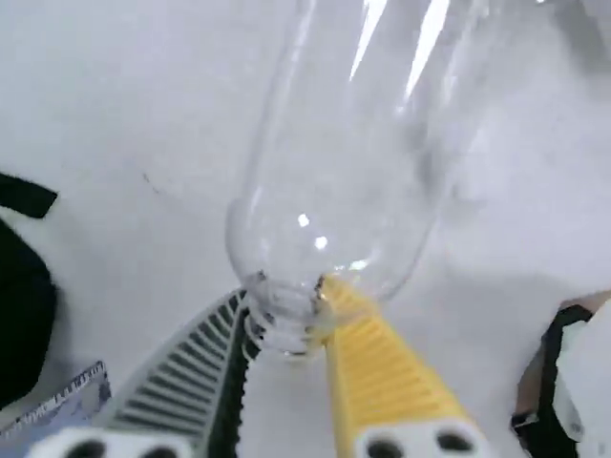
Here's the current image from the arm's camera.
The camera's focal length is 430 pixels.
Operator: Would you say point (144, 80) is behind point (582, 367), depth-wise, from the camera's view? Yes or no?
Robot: Yes
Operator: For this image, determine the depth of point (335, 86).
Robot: 20.4 cm
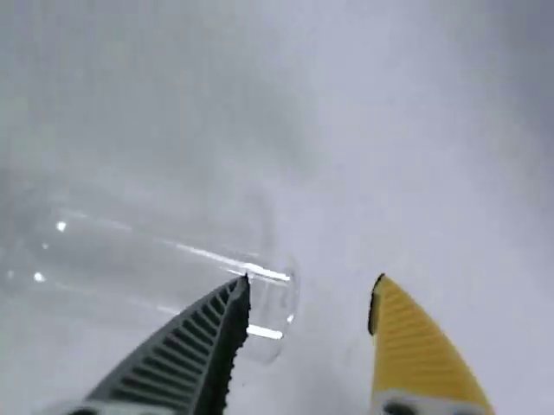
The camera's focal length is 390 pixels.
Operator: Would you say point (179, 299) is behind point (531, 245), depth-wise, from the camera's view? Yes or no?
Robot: No
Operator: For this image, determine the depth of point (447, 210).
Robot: 18.3 cm
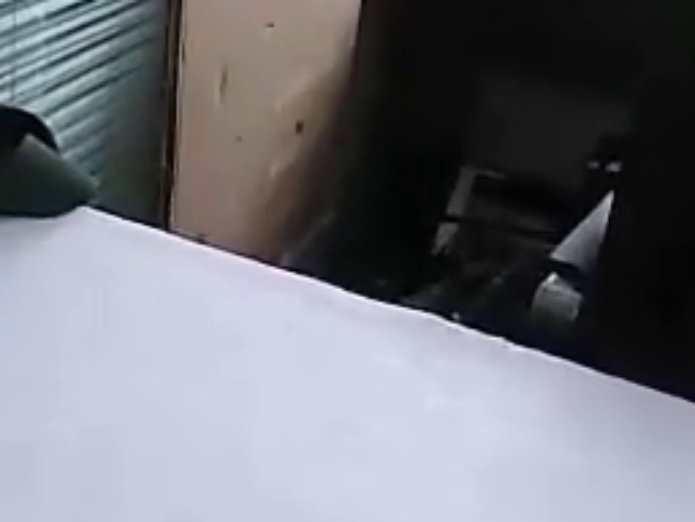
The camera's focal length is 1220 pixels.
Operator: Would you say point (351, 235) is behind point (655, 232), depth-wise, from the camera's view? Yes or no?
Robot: Yes
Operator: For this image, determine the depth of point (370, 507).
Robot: 38.0 cm
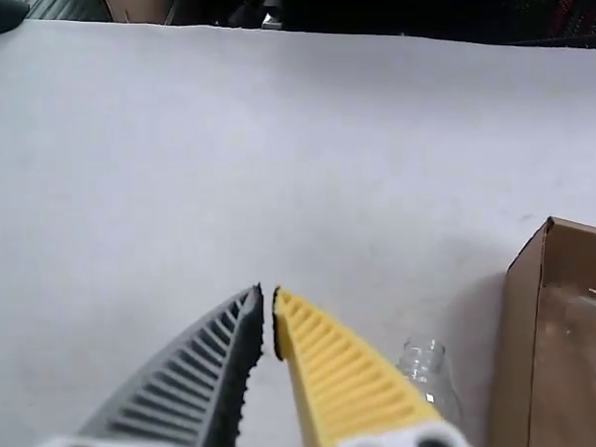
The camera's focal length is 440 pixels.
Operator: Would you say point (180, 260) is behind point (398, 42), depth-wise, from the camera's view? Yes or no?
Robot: No
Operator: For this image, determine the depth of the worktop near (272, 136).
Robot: 31.4 cm
